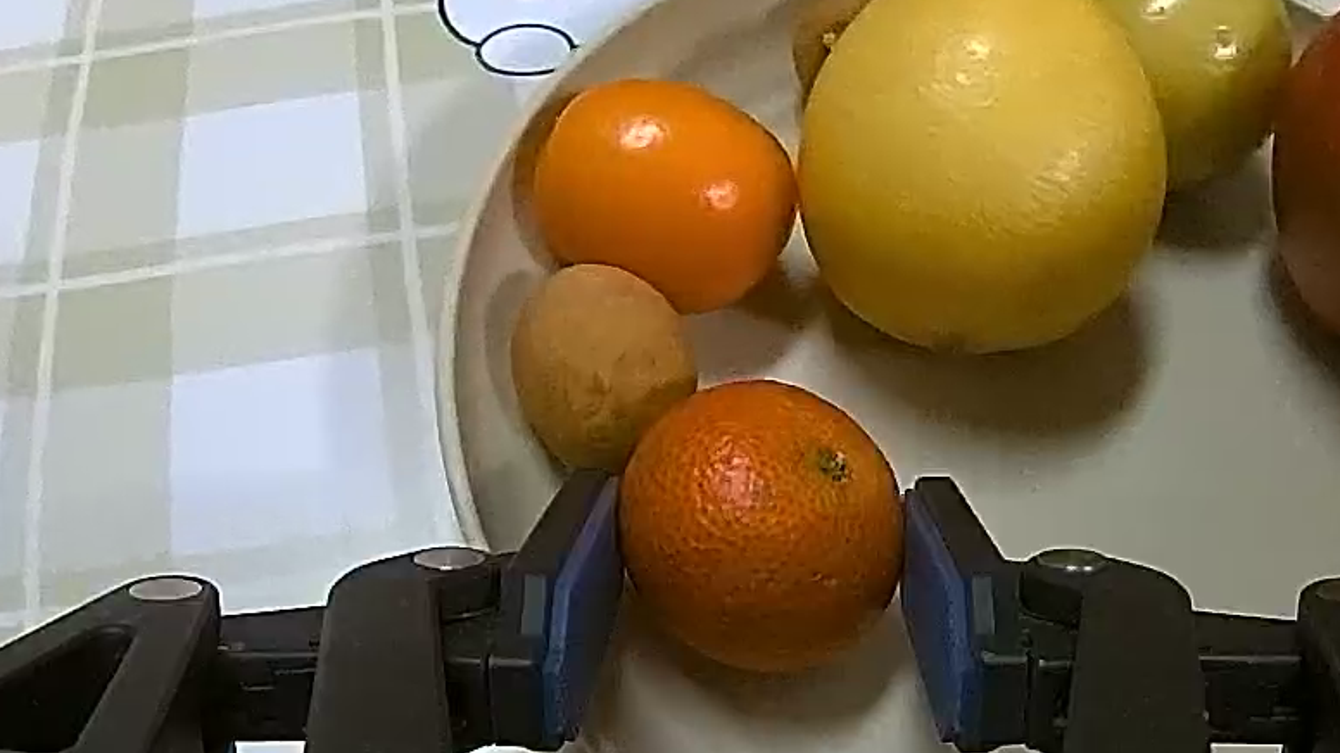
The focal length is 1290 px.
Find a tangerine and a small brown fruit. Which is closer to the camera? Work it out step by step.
Tangerine: pixel (762, 508), depth ≈ 13.7 cm
Small brown fruit: pixel (600, 353), depth ≈ 16.8 cm
Compare the depths: 13.7 < 16.8
Closer to the camera: tangerine
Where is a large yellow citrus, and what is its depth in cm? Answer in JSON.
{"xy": [983, 158], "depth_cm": 17.1}
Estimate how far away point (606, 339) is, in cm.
16.9
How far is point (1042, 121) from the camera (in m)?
0.17
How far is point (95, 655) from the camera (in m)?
0.09
